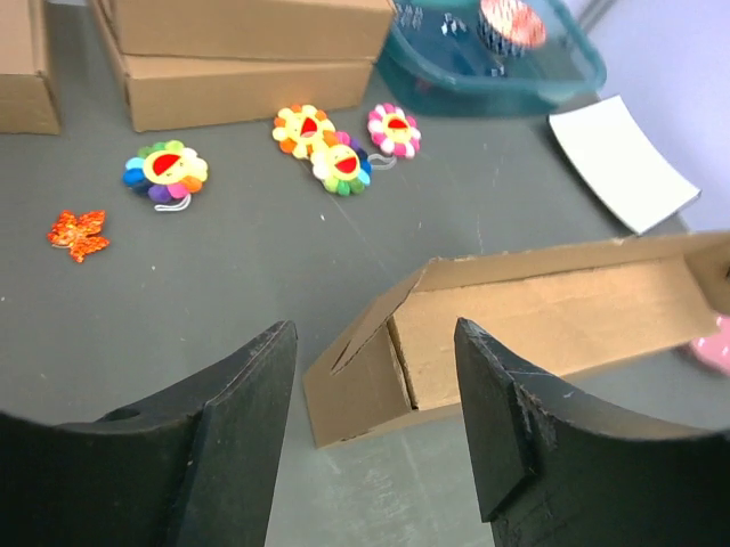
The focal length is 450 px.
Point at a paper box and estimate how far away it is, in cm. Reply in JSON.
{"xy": [240, 29], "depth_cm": 40.4}
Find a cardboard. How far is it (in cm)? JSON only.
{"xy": [576, 308], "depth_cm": 27.3}
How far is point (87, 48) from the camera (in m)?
0.454
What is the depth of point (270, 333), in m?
0.132
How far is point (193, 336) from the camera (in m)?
0.367
